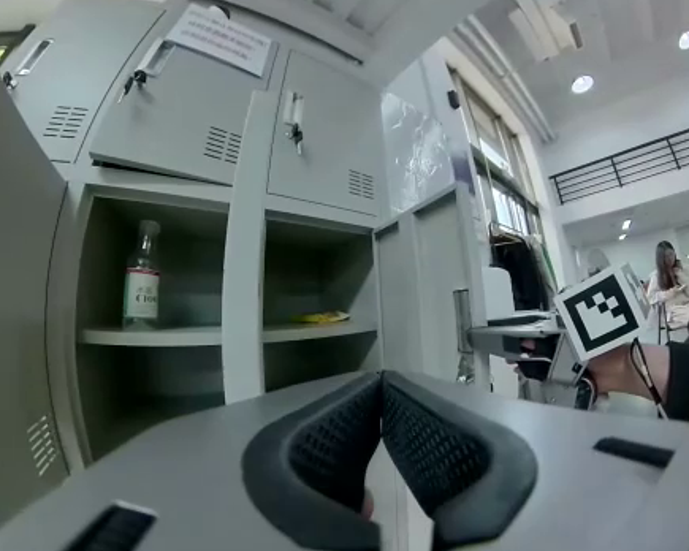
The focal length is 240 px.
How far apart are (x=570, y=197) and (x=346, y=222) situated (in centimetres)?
671.1

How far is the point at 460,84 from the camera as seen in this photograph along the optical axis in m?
2.929

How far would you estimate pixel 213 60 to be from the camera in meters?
0.345

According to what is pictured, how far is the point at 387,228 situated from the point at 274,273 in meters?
0.423

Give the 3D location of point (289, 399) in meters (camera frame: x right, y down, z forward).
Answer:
(-0.021, 0.046, 0.086)

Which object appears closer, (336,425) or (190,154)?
(336,425)

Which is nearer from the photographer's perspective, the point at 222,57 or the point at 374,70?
the point at 222,57

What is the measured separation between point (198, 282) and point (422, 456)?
73.3cm

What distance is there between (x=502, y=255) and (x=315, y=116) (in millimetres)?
1961

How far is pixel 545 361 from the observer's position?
188 millimetres

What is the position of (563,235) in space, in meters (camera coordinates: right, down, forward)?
(4.975, -0.848, 4.124)

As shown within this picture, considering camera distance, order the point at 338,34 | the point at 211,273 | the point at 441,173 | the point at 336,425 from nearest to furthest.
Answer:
the point at 336,425
the point at 211,273
the point at 441,173
the point at 338,34

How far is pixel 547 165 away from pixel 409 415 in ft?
23.760

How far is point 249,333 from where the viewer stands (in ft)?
0.453

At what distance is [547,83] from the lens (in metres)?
3.040

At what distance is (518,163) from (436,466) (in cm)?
617.4

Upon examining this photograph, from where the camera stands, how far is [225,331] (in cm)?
13.4

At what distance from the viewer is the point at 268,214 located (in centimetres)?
41.8

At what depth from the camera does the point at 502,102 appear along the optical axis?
3522mm

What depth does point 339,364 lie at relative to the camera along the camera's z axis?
72.9 centimetres

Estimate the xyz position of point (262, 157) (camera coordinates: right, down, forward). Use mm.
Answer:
(-59, -80, 153)

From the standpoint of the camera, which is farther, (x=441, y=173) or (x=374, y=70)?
(x=374, y=70)

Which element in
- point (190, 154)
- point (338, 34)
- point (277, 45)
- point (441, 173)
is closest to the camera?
point (190, 154)
